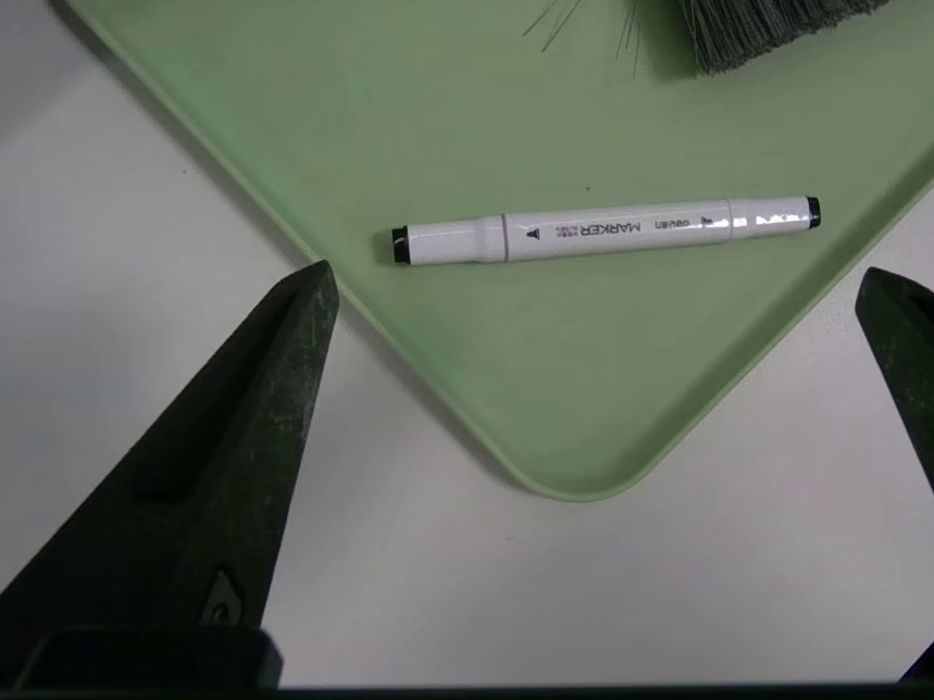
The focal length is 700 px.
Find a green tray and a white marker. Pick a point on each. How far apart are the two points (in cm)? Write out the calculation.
Green tray: pixel (345, 67), depth: about 23.8 cm
White marker: pixel (562, 234), depth: about 23.4 cm
Gap in the image plane: about 9.4 cm
Depth gap = 23.8 - 23.4 = 0.4 cm
Distance = sqrt(gap in the image plane^2 + depth gap^2) = sqrt(9.4^2 + 0.4^2) = 9.4 cm
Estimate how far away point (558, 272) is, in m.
0.250
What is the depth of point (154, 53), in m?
0.228
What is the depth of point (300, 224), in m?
0.235
